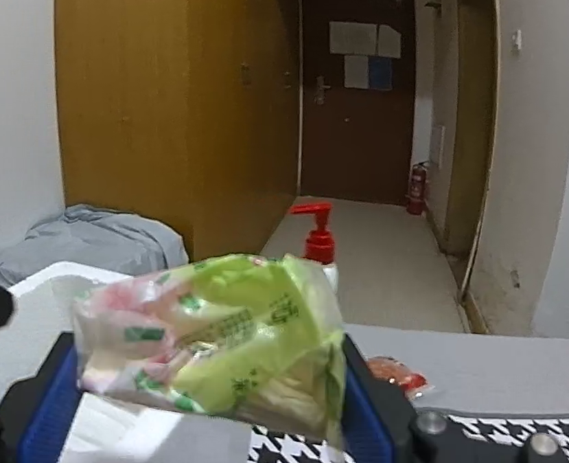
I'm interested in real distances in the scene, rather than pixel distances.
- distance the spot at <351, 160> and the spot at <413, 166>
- approx. 0.59 metres
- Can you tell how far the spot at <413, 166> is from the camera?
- approx. 3.73 metres
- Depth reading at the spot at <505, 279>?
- approx. 1.59 metres
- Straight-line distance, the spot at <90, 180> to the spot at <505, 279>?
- approx. 1.75 metres
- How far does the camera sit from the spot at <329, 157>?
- approx. 3.86 metres
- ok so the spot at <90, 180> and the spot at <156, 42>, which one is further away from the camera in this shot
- the spot at <90, 180>
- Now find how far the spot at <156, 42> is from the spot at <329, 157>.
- approx. 2.69 metres
